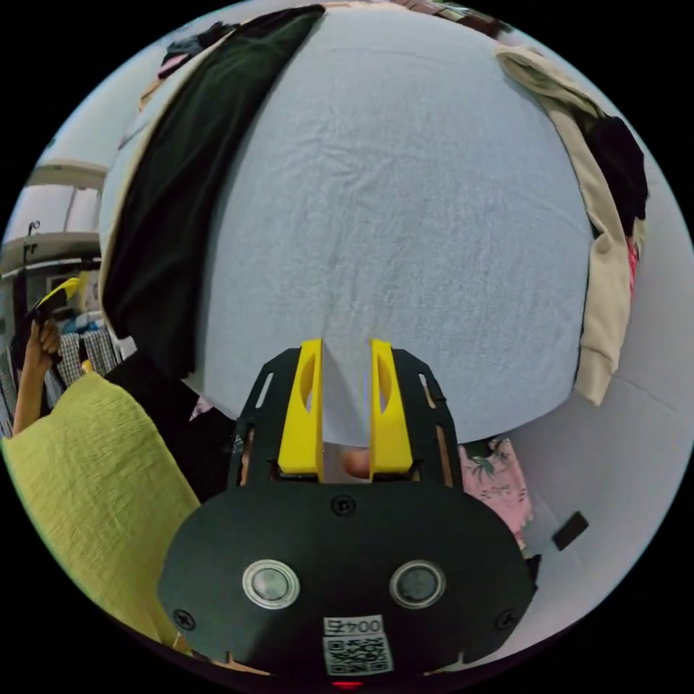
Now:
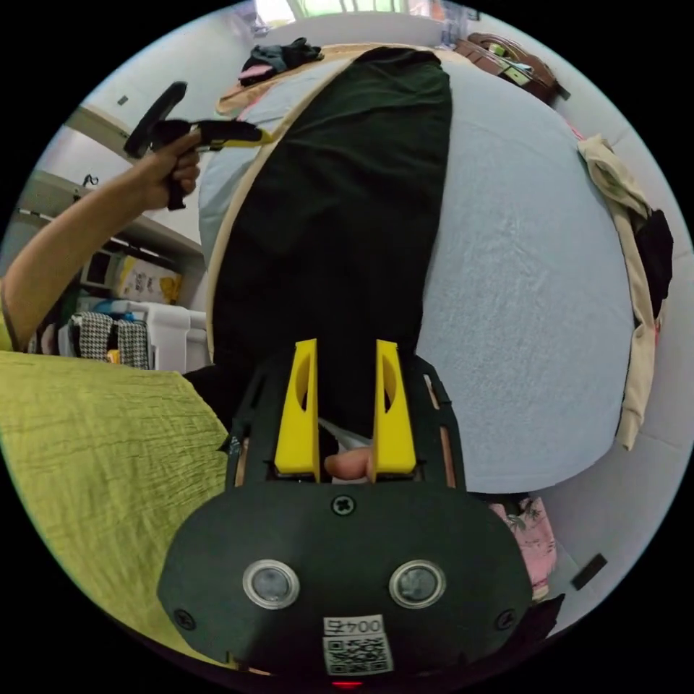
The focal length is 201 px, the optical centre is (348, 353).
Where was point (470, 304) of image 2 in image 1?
[259, 235]
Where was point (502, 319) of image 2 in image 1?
[302, 237]
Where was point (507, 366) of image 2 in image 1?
[318, 293]
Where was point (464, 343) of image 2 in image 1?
[257, 277]
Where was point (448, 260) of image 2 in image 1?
[237, 199]
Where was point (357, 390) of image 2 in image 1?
[184, 344]
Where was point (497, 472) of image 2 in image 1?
[355, 421]
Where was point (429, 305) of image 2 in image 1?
[221, 251]
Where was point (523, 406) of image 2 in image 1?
[359, 340]
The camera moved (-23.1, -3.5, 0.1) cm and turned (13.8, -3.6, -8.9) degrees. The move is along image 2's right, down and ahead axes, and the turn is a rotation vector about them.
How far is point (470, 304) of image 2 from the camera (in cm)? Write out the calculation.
Match in image 1: (259, 235)
Lens distortion: too large to triangulate
Depth by eye ≈ 23.2 cm
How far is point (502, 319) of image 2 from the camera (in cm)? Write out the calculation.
Match in image 1: (302, 237)
Lens distortion: too large to triangulate
Depth by eye ≈ 22.6 cm
